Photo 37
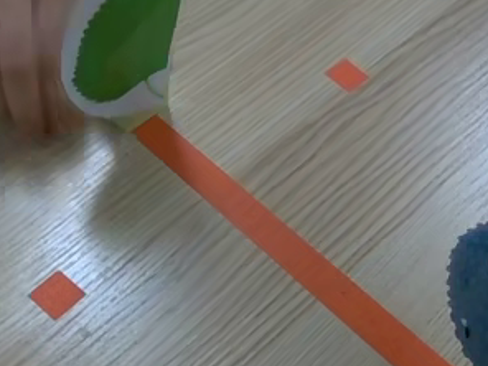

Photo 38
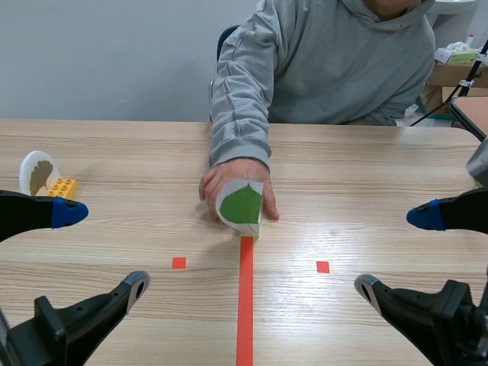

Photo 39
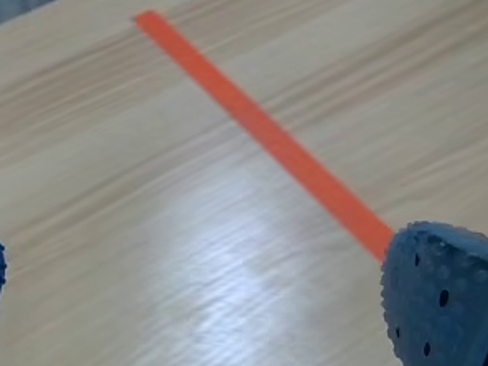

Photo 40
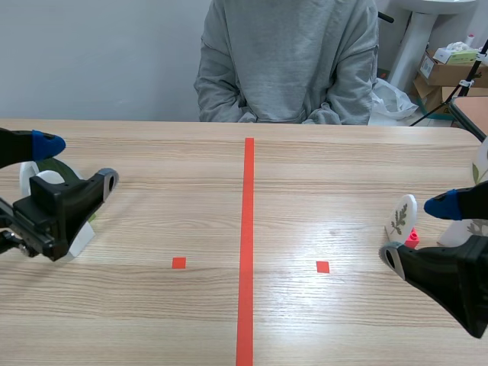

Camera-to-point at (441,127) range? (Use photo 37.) It's 39.0 cm away.
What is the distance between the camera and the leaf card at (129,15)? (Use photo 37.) Roughly 28.8 cm.
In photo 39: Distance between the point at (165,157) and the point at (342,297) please 14.3 cm or so.
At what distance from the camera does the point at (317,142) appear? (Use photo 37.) It's about 37.3 cm away.
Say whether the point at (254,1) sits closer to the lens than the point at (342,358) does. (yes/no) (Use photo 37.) No
